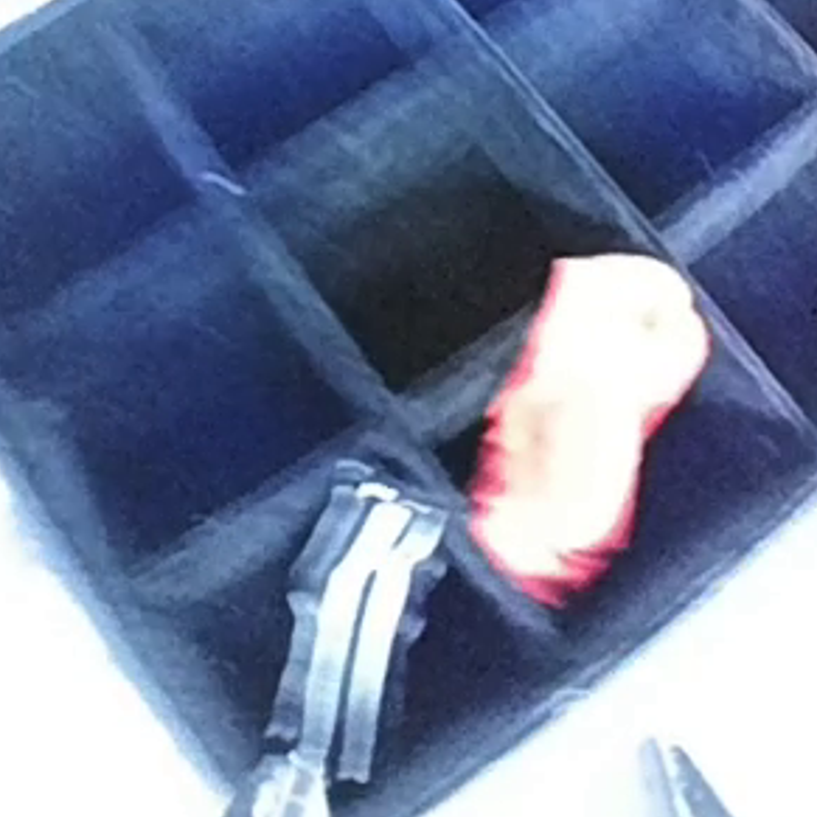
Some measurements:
Determine whether the red socks is narrower than 6.7 cm. Answer yes or no. Yes.
how big is the red socks lengthwise
I need it in cm. 9.2 cm.
distance from camera to the red socks? I need it in cm. 24.9 cm.
